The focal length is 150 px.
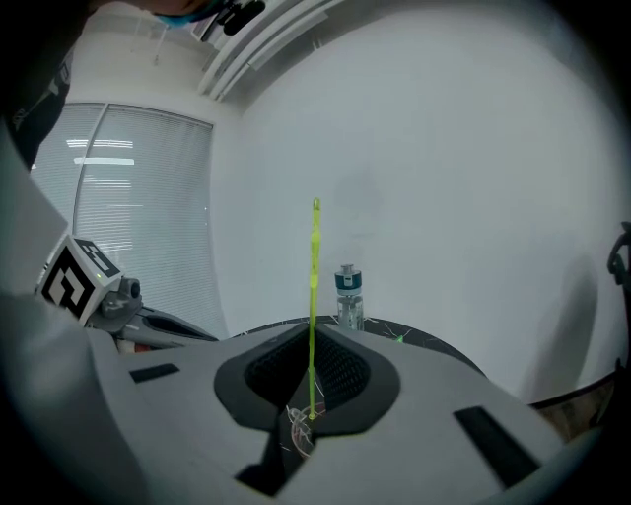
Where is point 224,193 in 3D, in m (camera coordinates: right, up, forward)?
(-0.766, 0.491, 1.110)

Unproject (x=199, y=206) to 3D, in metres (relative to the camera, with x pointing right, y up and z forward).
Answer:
(-0.999, 0.391, 1.082)

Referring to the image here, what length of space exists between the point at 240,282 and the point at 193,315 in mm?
537

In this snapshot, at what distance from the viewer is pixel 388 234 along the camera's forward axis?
589mm

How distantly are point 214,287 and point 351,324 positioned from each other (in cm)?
128.6

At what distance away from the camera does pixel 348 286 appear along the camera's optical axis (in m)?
0.35

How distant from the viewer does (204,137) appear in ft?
3.38

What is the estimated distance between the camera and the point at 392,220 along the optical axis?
57.5 centimetres

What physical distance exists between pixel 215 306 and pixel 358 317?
1324 mm

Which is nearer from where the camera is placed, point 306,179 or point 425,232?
point 425,232

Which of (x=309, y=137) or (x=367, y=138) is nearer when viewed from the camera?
(x=367, y=138)

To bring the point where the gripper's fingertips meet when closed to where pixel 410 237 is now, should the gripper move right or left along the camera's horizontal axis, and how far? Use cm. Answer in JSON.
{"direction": "right", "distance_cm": 39.8}

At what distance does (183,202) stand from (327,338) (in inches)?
58.19

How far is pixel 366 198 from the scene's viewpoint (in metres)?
0.62

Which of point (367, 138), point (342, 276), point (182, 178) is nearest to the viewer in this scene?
point (342, 276)

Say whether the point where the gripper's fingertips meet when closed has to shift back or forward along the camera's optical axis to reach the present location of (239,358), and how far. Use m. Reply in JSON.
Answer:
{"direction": "back", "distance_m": 0.056}

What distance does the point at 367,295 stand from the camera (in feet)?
2.14

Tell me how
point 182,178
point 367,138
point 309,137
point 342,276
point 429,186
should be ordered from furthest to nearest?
point 182,178
point 309,137
point 367,138
point 429,186
point 342,276

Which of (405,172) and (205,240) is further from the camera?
(205,240)

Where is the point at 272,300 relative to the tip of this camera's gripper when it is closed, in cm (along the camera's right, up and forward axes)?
(-26.5, -26.6, 81.9)

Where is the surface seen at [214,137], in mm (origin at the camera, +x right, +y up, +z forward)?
(-990, 1128, 1095)

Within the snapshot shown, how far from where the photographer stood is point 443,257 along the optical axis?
18.74 inches

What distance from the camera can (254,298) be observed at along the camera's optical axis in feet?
3.28

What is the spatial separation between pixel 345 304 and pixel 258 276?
75.5cm

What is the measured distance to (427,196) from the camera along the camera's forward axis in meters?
0.49

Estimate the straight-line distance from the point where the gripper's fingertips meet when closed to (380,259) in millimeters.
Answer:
588

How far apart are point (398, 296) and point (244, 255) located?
0.99 meters
